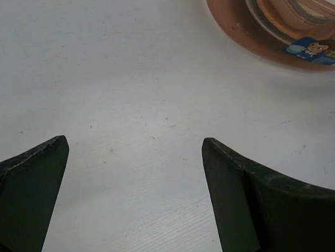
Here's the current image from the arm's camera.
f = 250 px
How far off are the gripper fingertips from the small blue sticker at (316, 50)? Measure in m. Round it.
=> 0.38 metres
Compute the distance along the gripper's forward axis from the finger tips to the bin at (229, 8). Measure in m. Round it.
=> 0.38 metres
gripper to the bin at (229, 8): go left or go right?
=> right
